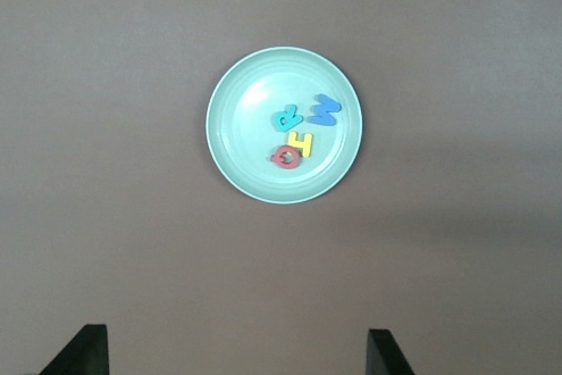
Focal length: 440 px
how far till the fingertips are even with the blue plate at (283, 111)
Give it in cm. Estimated 42.2 cm.
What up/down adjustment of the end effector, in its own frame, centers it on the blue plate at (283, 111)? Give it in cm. It's 12.0 cm up.
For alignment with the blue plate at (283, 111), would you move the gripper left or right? The blue plate at (283, 111)? right.
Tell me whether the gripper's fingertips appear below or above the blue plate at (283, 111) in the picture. The gripper's fingertips appear below the blue plate at (283, 111) in the picture.
